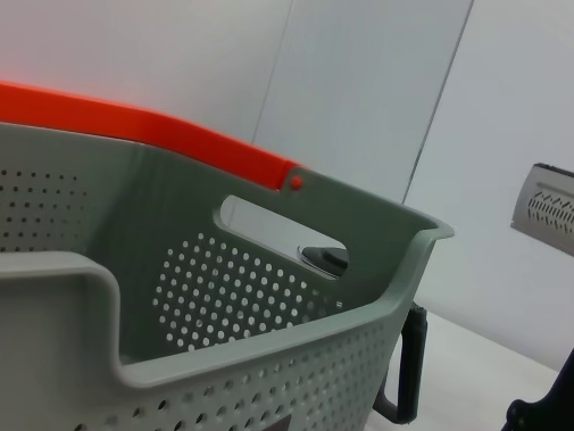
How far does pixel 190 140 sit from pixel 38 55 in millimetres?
118

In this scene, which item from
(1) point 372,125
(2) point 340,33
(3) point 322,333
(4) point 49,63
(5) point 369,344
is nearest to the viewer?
(3) point 322,333

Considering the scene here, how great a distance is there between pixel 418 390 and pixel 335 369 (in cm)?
24.0

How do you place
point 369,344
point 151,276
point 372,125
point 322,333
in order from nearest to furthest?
point 322,333
point 369,344
point 151,276
point 372,125

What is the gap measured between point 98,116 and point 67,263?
1.091 feet

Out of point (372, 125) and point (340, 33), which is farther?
point (372, 125)

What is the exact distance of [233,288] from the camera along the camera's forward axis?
0.49 metres

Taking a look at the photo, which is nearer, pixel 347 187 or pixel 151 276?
pixel 347 187

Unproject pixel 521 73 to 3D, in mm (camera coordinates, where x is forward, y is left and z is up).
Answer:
(885, -299, 182)

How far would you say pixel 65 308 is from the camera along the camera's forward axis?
0.17 meters

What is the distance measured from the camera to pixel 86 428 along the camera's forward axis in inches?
7.52

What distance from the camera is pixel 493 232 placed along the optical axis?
0.91 m

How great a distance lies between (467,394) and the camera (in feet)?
2.26

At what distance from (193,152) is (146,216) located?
0.06 meters

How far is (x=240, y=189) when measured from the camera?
19.31 inches

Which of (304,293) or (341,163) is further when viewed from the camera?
(341,163)

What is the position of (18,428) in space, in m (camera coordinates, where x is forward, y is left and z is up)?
(0.172, 0.066, -0.052)

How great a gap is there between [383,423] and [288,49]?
337 millimetres

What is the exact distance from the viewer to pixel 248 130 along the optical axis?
2.047ft

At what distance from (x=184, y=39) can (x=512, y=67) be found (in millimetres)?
522

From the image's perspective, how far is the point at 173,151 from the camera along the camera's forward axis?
50.8cm

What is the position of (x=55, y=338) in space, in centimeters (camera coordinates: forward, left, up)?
(16.8, 5.5, -2.9)

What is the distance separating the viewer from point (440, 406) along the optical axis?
2.102 feet
